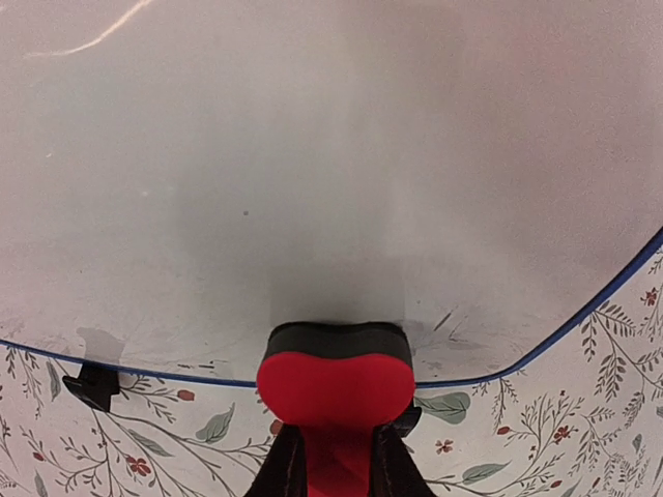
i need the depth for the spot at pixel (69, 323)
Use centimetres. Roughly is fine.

10 cm

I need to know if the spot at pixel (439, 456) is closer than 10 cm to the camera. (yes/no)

no

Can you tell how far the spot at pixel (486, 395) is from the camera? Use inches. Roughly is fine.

7 in

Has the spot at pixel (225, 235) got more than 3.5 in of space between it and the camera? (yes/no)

no

